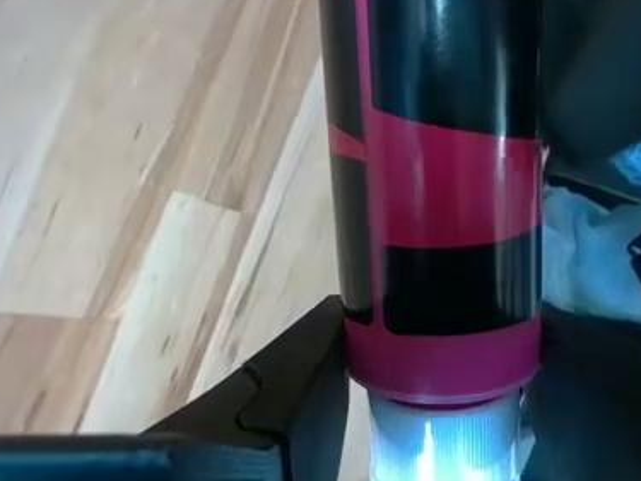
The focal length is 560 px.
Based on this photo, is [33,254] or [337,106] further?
[33,254]

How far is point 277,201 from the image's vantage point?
0.797 feet

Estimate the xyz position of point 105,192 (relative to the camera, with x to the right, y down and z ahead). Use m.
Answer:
(-0.067, -0.015, 0.183)

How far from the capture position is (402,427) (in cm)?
8.2

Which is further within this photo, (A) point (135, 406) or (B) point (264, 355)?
(A) point (135, 406)

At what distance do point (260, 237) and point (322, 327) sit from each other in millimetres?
153

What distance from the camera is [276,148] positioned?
0.233 meters

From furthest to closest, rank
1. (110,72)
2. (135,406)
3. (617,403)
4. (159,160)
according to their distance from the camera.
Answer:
(135,406) > (159,160) > (110,72) > (617,403)

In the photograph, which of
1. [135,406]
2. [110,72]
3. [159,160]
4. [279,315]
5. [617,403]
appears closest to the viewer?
[617,403]

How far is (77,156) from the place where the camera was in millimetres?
174

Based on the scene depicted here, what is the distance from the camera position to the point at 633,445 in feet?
0.198

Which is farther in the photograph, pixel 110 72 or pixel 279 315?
pixel 279 315

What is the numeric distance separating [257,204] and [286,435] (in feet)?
0.587

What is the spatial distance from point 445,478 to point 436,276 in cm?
3.2

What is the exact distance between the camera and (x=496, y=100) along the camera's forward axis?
0.231 ft

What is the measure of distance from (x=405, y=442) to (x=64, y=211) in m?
0.134

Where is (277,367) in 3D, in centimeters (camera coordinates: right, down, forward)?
(-0.6, 1.7, 7.7)

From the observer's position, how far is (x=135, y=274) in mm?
201

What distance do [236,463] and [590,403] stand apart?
0.048 meters

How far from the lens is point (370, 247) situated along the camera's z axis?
7.9 centimetres

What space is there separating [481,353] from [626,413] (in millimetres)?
20

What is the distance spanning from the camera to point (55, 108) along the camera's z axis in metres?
0.165

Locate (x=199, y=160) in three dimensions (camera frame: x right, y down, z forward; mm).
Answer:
(-43, -29, 206)
